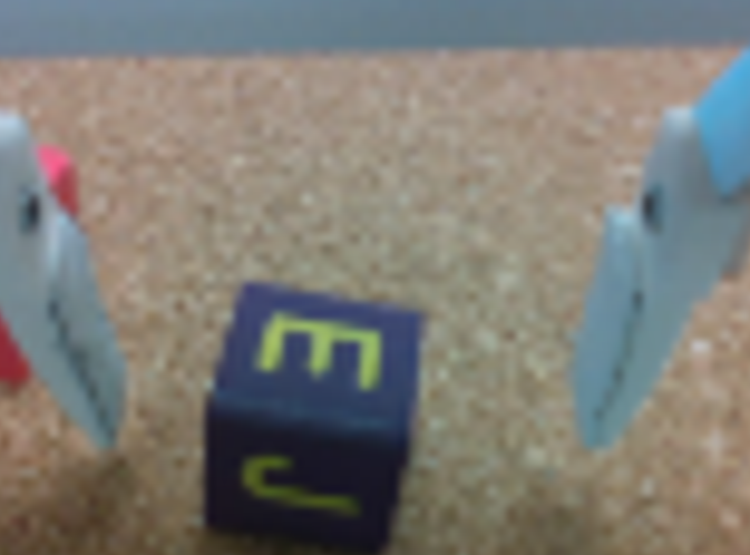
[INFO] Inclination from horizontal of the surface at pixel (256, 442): 85°
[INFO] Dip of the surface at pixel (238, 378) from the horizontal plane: 5°
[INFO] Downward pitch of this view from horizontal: 40°
